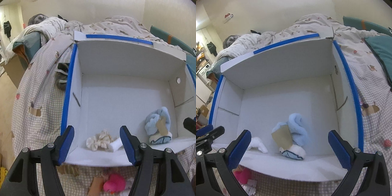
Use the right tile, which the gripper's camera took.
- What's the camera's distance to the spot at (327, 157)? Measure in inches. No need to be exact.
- ~6 in.
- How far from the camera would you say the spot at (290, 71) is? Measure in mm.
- ~250 mm.
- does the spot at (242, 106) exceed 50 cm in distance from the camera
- No.
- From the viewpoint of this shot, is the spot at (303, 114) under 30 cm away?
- Yes.
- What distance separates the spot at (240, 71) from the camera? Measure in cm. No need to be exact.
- ~24 cm.
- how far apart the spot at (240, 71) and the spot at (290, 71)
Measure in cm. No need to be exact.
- ~15 cm.
